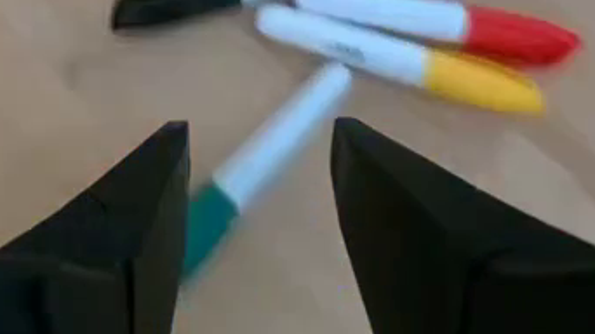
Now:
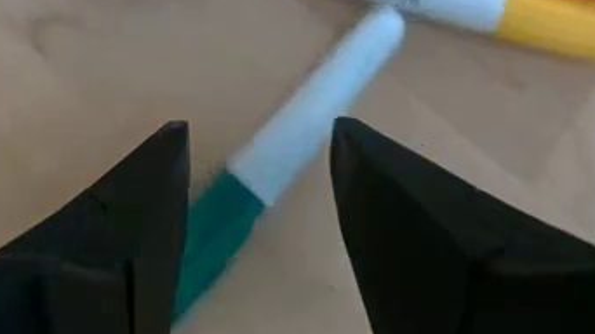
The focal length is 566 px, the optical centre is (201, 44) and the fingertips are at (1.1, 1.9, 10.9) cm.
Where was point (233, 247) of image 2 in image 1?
[209, 251]
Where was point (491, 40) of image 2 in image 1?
[417, 92]
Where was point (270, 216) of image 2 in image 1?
[242, 223]
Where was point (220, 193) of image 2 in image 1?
[203, 201]
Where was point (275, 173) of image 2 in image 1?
[248, 184]
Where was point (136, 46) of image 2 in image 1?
[146, 83]
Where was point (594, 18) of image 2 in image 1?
[497, 78]
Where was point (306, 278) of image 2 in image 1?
[278, 279]
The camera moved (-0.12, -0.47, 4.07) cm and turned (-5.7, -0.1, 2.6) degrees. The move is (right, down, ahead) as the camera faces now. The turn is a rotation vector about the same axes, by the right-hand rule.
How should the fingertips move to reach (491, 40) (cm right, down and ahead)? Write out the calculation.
Same point in image 1: (417, 92)
Lens distortion: small
Without the rotation = (417, 92) rotated by (5.7, 0.1, -2.6) degrees = (418, 26)
Disparity in x = 418 - 491 = -73 px
Pixels from centre = 418 - 201 = 217 px
Depth = (focal length × move right - pixels from centre × move ahead) / disparity = (566 × (-0.12) - 217 × 4.07) / (-73) = (-67.92 - 883.19) / (-73) = -951.11 / (-73) = 13.0 cm
Right of the camera = (x - centre x) × depth / focal length = (491 - 201) × 13.0 / 566 = 6.7 cm
Down from the camera = (y - centre y) × depth / focal length = (40 - 44) × 13.0 / 566 = -0.1 cm
From the fingertips = (right, down, depth) - fingertips = (6.7, -0.1, 13.0) - (1.1, 1.9, 10.9) = (5.6, -2.0, 2.1) cm
Would closing now pinch that exact spot? no
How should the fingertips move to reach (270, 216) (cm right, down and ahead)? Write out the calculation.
Same point in image 1: (242, 223)
Lens distortion: small
Without the rotation = (242, 223) rotated by (5.7, 0.1, -2.6) degrees = (249, 161)
Disparity in y = 161 - 216 = -55 px
Pixels from centre = 161 - 44 = 117 px
Depth = (focal length × move down - pixels from centre × move ahead) / disparity = (566 × (-0.47) - 117 × 4.07) / (-55) = (-266.02 - 476.19) / (-55) = -742.21 / (-55) = 13.5 cm
Right of the camera = (x - centre x) × depth / focal length = (270 - 201) × 13.5 / 566 = 1.6 cm
Down from the camera = (y - centre y) × depth / focal length = (216 - 44) × 13.5 / 566 = 4.1 cm
From the fingertips = (right, down, depth) - fingertips = (1.6, 4.1, 13.5) - (1.1, 1.9, 10.9) = (0.5, 2.2, 2.6) cm
Would closing now pinch that exact spot? no
